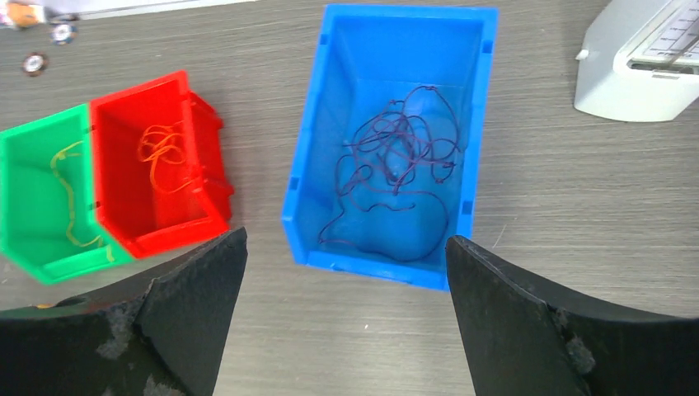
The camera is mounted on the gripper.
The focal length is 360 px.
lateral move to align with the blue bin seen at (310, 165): 0.03 metres to the left
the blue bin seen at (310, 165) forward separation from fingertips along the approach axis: 0.14 metres
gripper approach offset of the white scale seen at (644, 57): 0.21 metres
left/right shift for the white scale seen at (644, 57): 0.25 metres to the right
